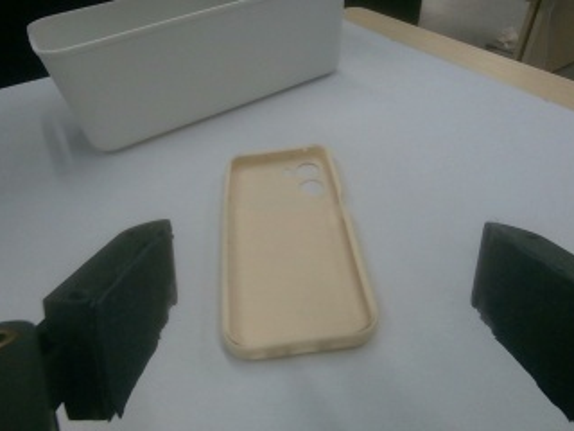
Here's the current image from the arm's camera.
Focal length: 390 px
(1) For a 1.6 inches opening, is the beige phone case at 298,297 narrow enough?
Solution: no
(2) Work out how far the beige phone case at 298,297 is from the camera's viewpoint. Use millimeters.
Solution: approx. 223 millimeters
